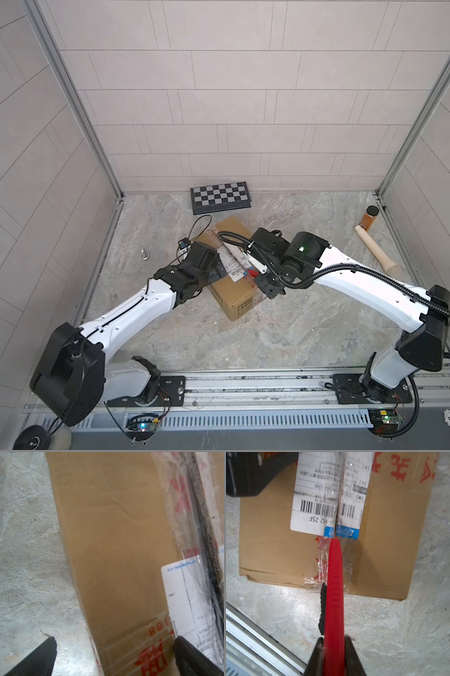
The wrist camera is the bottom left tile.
axial distance tip to the box at 116,549 - 1.3 centimeters
the box at 116,549 in-plane fingertip correction - right by 0.2 centimeters, up by 6.4 centimeters
